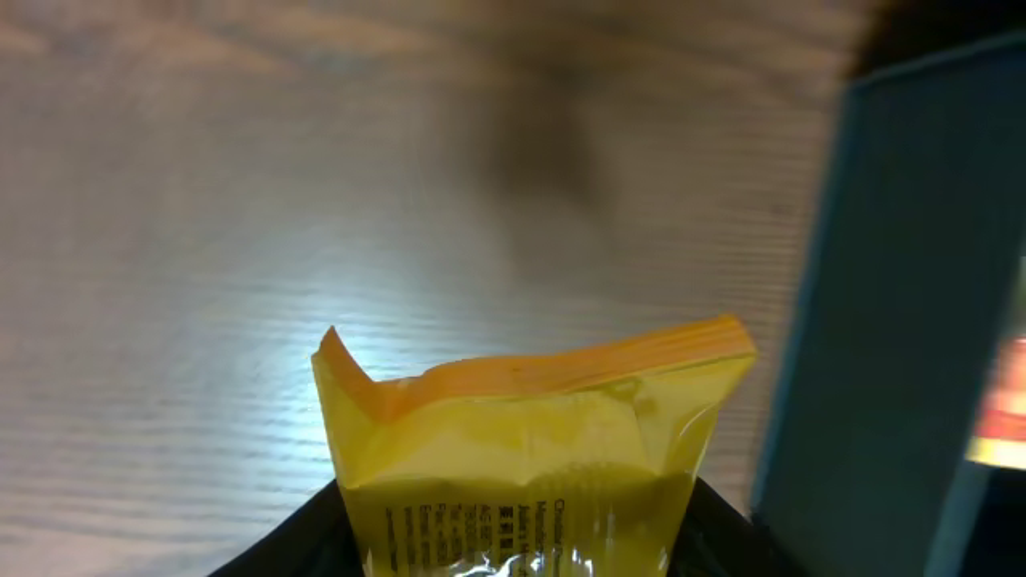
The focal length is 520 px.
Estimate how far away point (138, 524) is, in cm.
20.1
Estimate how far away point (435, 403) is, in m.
0.068
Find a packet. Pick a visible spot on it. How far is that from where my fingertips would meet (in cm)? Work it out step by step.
Where the fingertips would meet: at (511, 473), depth ≈ 9.5 cm
Packet: at (518, 459), depth ≈ 6.5 cm
Forward = object depth - fingertip depth = 6.5 - 9.5 = -3.0 cm
Right of the fingertips ≈ 0.1 cm
Down from the fingertips ≈ -1.2 cm
Total distance = sqrt(forward^2 + right^2 + down^2) = sqrt((-3.0)^2 + 0.1^2 + (-1.2)^2) = 3.2 cm
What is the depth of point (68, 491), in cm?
19.6
